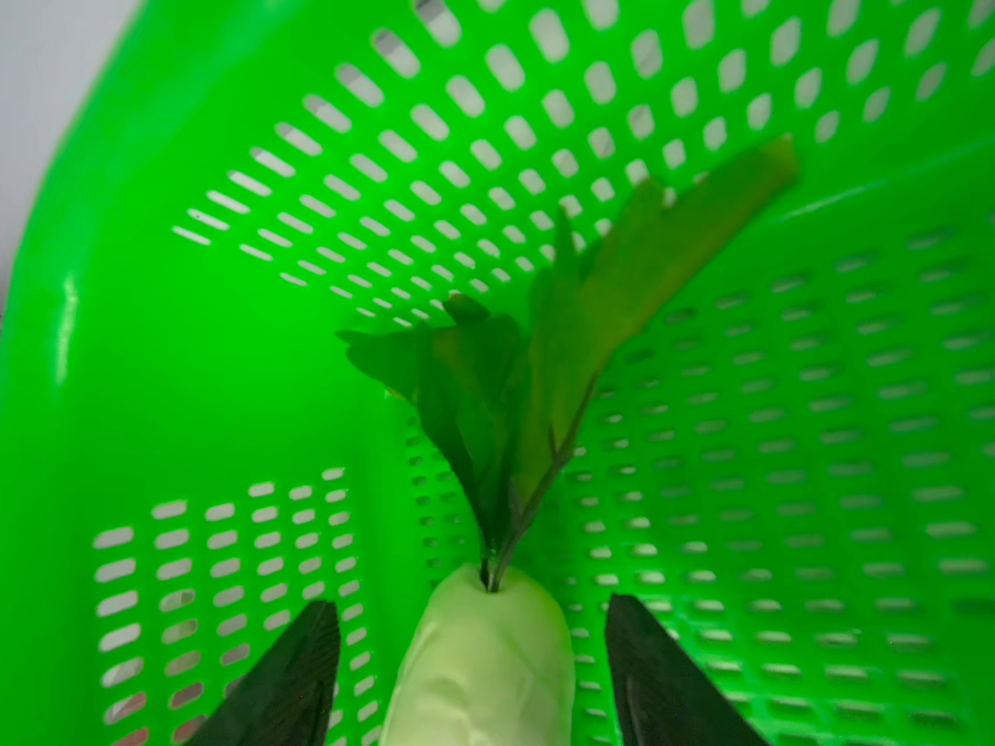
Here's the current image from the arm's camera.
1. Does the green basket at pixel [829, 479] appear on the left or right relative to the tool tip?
right
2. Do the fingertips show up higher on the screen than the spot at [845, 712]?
yes
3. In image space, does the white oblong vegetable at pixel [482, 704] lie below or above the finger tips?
below
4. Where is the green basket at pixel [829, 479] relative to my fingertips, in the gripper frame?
8.0 cm right; 2.5 cm up; 1.2 cm forward
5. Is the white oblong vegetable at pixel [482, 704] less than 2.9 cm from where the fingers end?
yes
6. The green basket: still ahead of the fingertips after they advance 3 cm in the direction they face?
no
